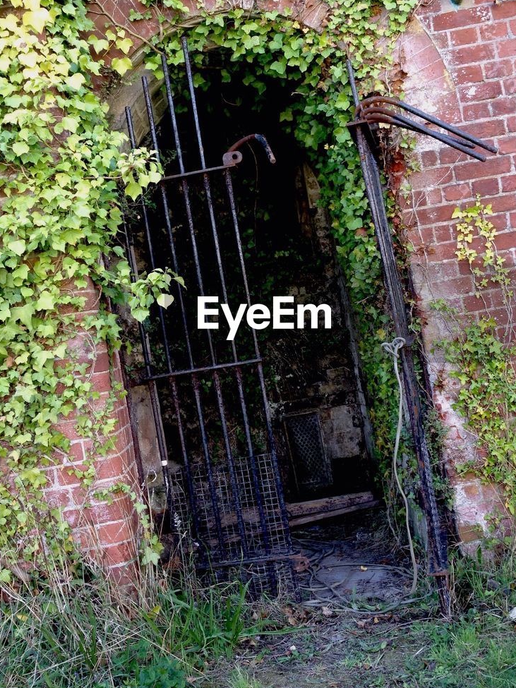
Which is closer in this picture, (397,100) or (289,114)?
(397,100)

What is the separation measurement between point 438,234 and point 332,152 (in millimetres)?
769

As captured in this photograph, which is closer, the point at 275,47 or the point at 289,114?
the point at 275,47

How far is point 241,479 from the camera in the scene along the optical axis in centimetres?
464

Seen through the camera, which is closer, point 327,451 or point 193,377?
point 193,377

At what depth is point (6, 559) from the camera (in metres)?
3.22

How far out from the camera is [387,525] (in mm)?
4909

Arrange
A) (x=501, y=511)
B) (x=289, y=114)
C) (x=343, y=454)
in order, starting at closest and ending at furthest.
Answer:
(x=501, y=511) → (x=289, y=114) → (x=343, y=454)

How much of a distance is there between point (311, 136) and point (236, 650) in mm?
2773

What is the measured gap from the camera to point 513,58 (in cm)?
347

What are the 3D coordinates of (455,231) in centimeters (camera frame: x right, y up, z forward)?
(103, 59, 354)

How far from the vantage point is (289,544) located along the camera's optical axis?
3759 mm

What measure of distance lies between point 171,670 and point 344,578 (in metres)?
1.49

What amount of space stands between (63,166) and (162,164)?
0.83 meters

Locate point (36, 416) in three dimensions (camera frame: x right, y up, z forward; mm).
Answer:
(-1033, -337, 3235)

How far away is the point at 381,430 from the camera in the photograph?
15.9 ft

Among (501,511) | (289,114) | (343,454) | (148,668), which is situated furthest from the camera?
(343,454)

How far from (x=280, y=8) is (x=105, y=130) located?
112 cm

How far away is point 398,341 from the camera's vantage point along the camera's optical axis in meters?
3.39

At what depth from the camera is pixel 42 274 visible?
126 inches

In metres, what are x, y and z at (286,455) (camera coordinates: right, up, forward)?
(0.26, -1.03, 6.42)

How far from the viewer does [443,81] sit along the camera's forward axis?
350cm

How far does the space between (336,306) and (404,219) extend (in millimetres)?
2937
